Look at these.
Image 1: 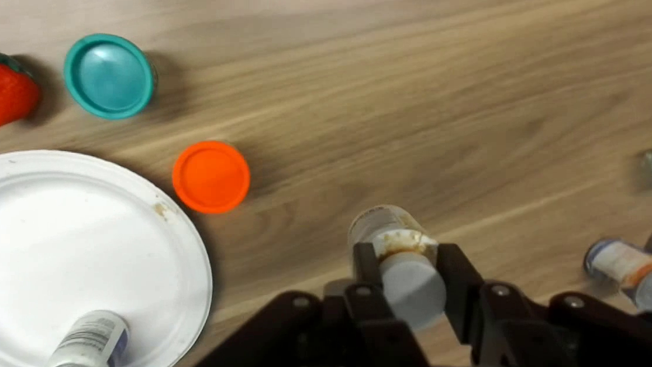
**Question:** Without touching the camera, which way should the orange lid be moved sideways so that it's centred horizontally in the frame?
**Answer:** right

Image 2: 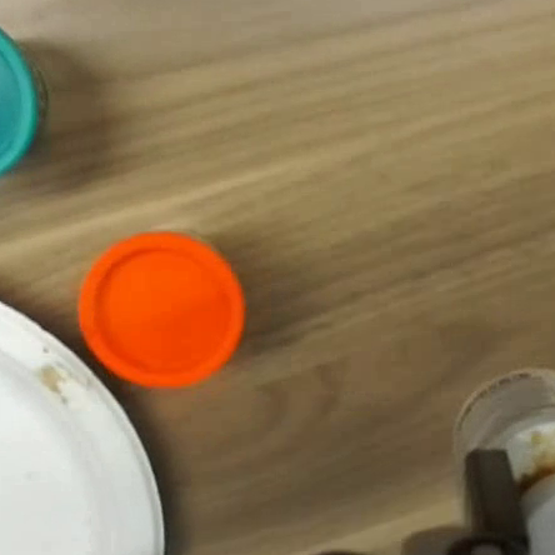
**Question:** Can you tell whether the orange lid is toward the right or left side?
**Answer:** left

